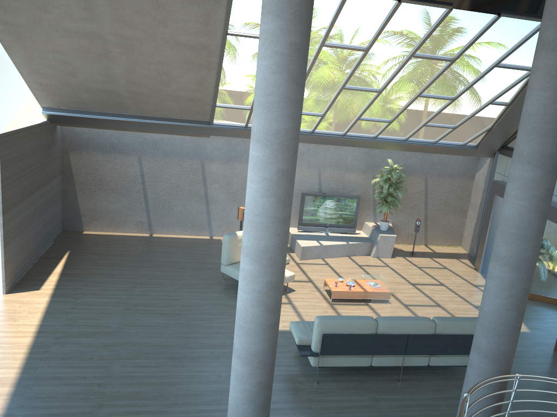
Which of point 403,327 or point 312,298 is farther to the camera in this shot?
point 312,298

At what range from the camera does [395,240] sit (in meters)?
12.2

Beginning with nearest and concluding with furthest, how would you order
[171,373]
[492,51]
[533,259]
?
[533,259]
[171,373]
[492,51]

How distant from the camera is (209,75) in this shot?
8703 millimetres

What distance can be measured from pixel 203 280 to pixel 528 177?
6.93 m

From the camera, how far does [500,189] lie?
11.1 meters

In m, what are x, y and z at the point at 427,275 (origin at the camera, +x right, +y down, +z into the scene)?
(3.50, 1.57, 11.34)

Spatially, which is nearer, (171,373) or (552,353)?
(171,373)

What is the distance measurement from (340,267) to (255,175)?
7864mm

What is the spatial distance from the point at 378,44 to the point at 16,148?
6.42 m

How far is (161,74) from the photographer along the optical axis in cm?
869

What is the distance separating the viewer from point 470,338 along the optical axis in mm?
6916

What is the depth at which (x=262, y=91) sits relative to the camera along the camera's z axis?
11.7ft

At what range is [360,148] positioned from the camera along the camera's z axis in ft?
41.4

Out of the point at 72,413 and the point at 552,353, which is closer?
the point at 72,413

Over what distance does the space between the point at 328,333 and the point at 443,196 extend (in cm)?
812

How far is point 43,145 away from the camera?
10.0 m

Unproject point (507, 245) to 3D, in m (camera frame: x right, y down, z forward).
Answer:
(2.03, 0.33, 4.29)

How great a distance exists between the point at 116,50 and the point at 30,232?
4.07 metres

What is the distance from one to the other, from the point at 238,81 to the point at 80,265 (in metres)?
4.92

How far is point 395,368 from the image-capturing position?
7.22m

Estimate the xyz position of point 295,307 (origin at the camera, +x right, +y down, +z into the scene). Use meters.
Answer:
(0.31, 1.83, 8.96)

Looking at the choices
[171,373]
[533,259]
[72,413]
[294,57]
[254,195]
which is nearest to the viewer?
[294,57]
